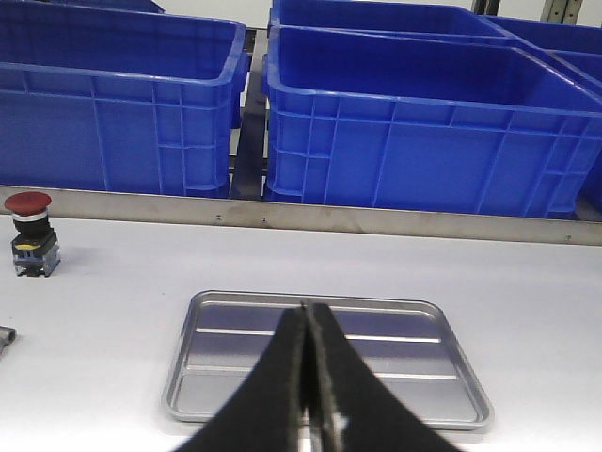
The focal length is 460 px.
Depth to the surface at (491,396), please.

367 mm

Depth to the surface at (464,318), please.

456 mm

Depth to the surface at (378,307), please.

452 mm

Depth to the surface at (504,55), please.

795 mm

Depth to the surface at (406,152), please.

558 mm

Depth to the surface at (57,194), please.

564 mm

